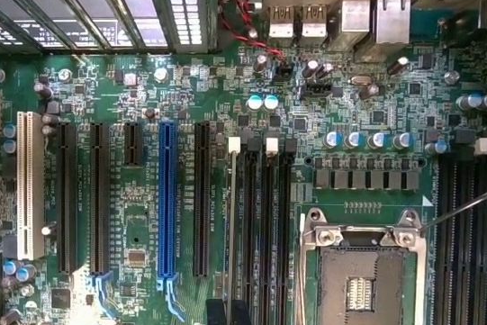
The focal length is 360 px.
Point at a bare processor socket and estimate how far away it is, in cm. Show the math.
Location: (359, 284)
Endpoints: (299, 276), (424, 279)
Size in the image = sqrt((424 - 299)^2 + (279 - 276)^2) = 125 px
True size: about 7.5 cm
Depth = focal length * true size / size in the image = 360 * 7.5 / 125 = 21.6 cm
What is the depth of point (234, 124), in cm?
21.1
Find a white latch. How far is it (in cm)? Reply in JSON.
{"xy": [234, 146], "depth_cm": 19.3}
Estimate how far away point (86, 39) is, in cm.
19.6
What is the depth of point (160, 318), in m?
0.218
